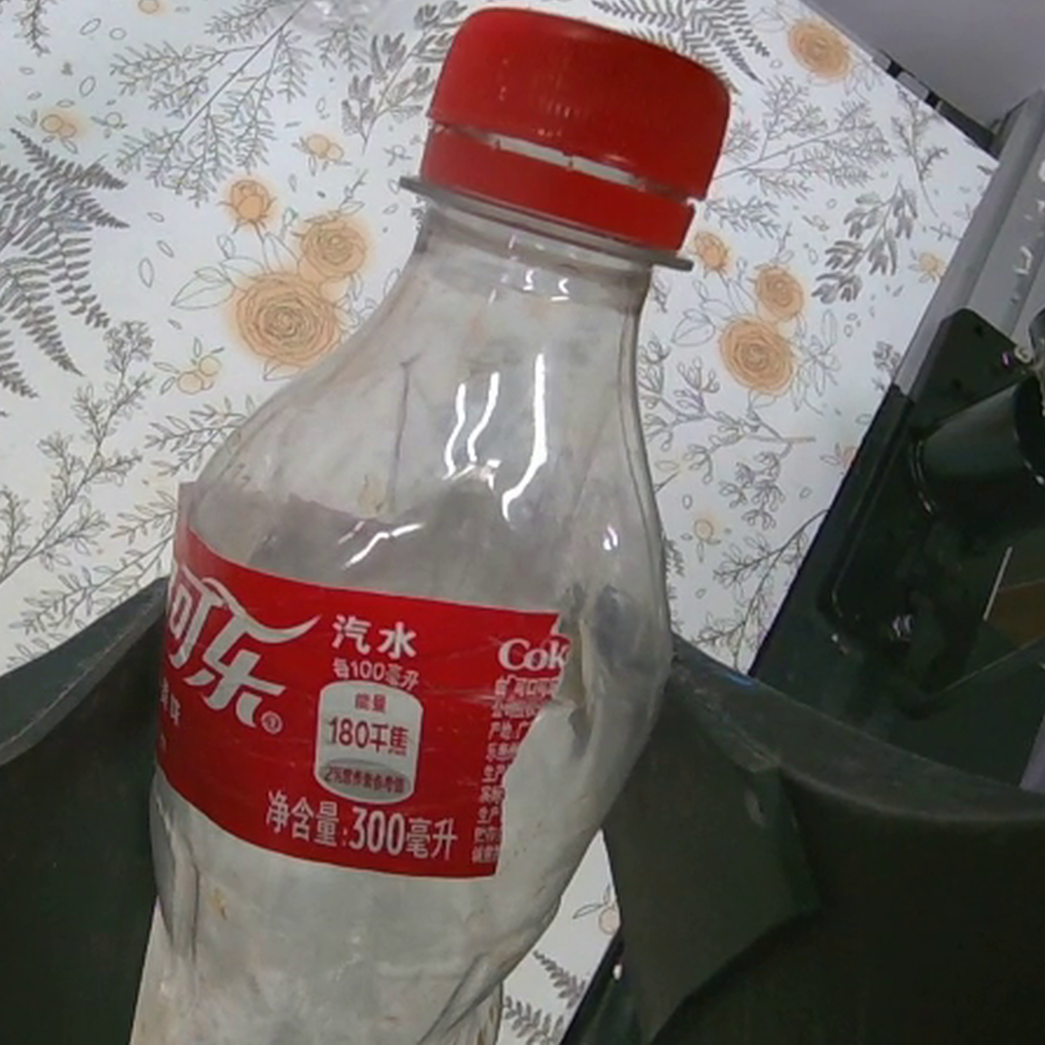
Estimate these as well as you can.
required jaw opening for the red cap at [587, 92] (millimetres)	16
